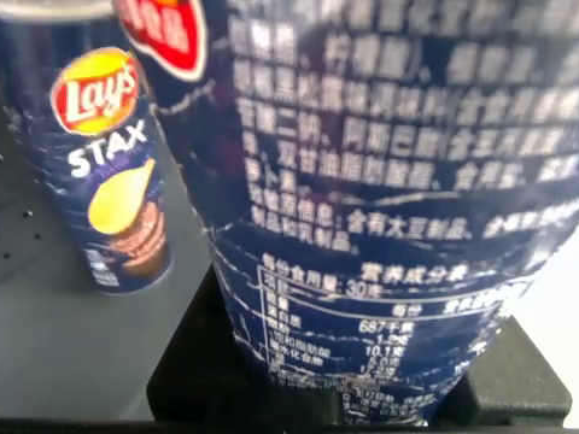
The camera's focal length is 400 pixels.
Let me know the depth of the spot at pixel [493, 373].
~7.0 centimetres.
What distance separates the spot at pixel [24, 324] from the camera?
~28.3 centimetres.
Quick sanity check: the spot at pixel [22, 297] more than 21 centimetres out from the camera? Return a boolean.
True
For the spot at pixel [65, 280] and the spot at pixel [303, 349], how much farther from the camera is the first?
~25.3 centimetres.
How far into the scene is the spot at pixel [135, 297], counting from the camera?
~30.9 centimetres.
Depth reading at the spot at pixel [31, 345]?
~27.2 centimetres.
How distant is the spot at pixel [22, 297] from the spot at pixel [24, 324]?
~2.6 centimetres.
